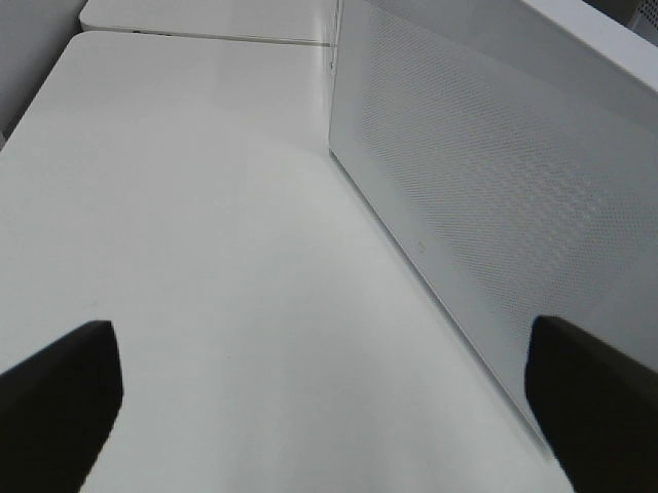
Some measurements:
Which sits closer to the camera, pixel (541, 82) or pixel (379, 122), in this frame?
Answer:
pixel (541, 82)
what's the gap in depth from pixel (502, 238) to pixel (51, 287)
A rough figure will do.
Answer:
~9 cm
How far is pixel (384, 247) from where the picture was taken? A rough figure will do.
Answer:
~45 cm
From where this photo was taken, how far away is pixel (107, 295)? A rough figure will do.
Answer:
~40 cm
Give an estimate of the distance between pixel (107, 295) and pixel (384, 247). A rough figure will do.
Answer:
~23 cm
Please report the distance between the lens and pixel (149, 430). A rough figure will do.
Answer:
~34 cm
